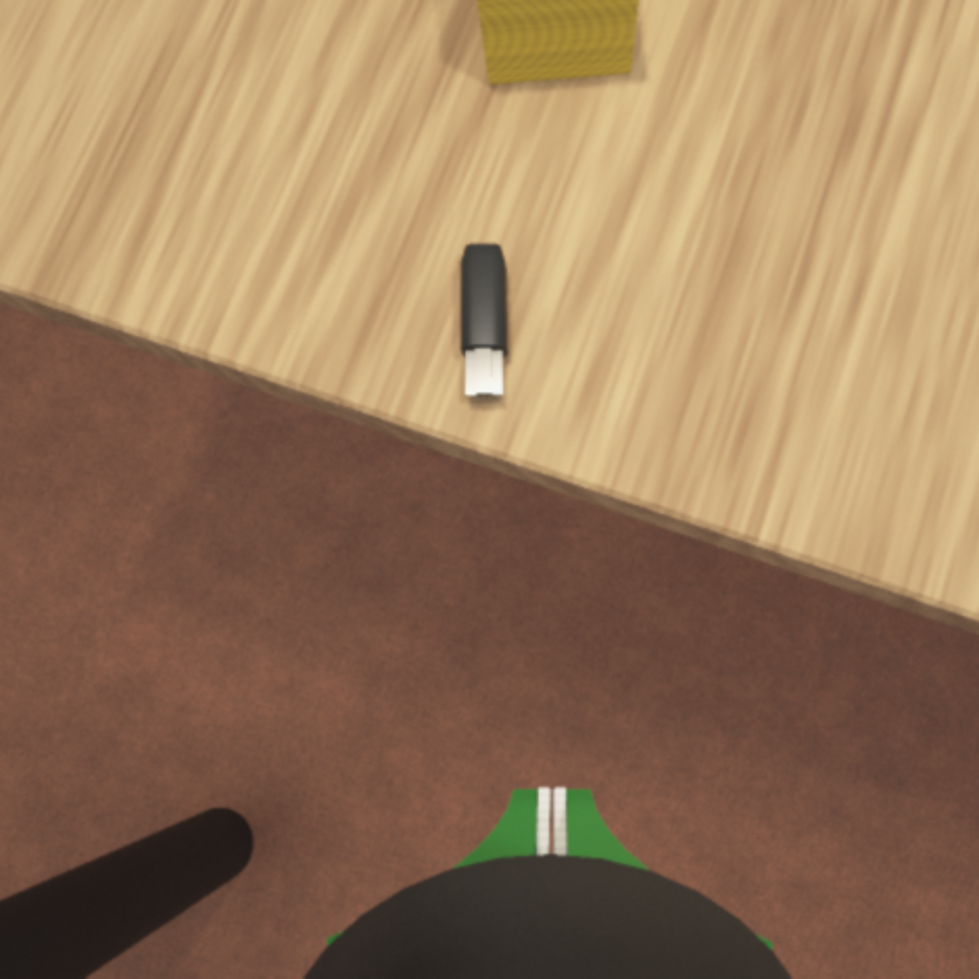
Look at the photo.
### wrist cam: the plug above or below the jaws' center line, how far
Go 8.9cm up.

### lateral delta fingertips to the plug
Just about 2.3cm to the left.

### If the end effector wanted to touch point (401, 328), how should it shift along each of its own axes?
The move is 5.1cm to the left, 8.7cm up and 15.3cm forward.

